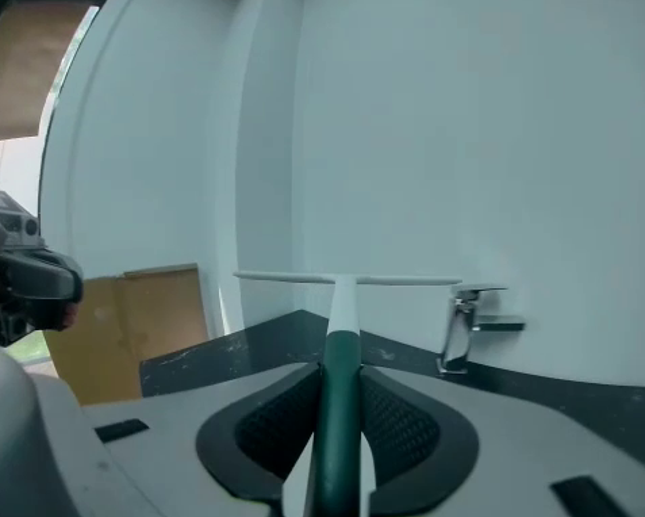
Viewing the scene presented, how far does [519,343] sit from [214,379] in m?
0.58

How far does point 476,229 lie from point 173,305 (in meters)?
1.02

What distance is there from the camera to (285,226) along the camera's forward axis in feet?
2.12

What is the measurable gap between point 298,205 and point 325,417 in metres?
0.60

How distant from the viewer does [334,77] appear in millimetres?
475

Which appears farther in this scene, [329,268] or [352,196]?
[329,268]

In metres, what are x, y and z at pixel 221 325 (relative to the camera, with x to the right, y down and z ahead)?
(-0.391, 0.250, 0.730)

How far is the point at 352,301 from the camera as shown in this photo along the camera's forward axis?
140 millimetres

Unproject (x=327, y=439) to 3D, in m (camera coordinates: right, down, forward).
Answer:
(0.000, 0.085, 0.078)

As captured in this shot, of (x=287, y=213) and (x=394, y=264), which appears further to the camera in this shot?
(x=287, y=213)

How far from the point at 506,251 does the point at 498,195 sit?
0.325 feet

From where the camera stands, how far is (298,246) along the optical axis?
2.133ft

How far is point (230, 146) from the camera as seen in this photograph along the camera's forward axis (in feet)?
1.75

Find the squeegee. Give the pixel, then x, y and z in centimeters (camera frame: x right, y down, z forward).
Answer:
(341, 337), at (1.0, 4.6, 11.4)

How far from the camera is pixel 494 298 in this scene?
11.53 inches

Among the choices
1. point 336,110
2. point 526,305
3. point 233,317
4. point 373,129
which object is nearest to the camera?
point 526,305

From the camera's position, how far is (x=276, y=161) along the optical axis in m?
0.60

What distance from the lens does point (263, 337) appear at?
0.50 metres
